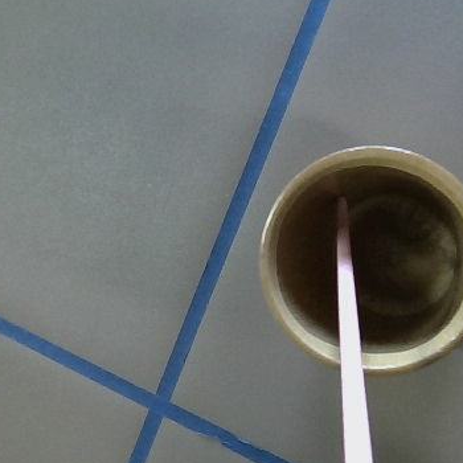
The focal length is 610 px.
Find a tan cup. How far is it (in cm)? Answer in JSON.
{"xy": [420, 236], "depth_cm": 33.5}
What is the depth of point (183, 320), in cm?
37.2
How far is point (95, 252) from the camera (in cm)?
38.0
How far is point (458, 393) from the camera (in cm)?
34.4
